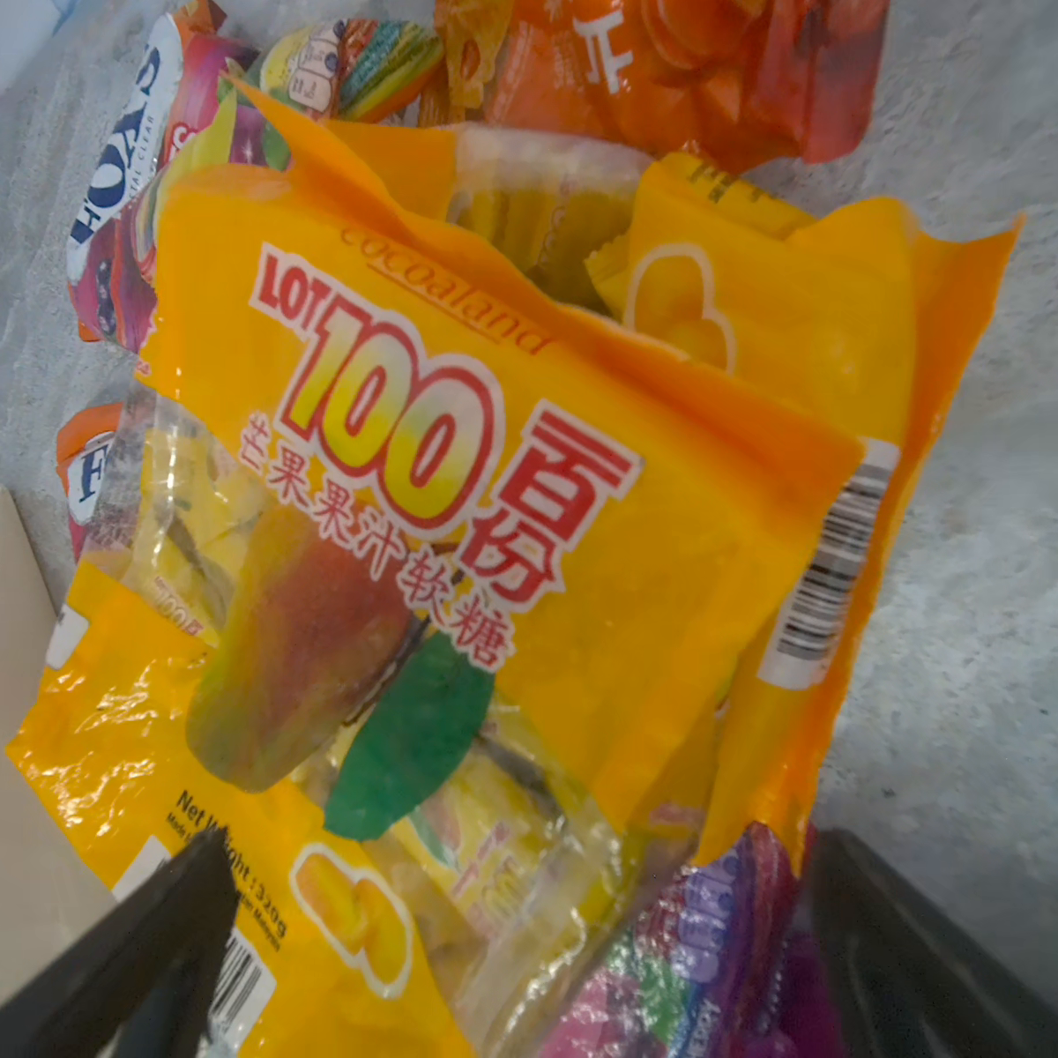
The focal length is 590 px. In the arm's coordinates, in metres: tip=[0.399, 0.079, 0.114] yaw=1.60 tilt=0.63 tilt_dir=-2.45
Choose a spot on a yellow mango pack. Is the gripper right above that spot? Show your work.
Yellow mango pack: at (467, 545)
Where the gripper would land: (512, 861)
Gap right in the image ≈ -0.006 m
Gap up in the image ≈ 0.048 m
Image right, in the arm's axes = (cos(yaw), sin(yaw)) = (cos(1.60), sin(1.60)) = (-0.029, 1.000)
Image up, in the arm's axes = (-sin(yaw), cos(yaw)) = (-1.000, -0.029)
Move = gap right × image right + gap up × image up = -0.006 × (-0.029, 1.000) + 0.048 × (-1.000, -0.029) = (-0.048, -0.007) m
Target = tip + move = (0.399, 0.079) + (-0.048, -0.007) = (0.351, 0.072) m
Length of the move = √((-0.048)² + (-0.007)²) = 0.049 m
Lined up (within 0.02 m)? 0.049 ≥ 0.02, so no
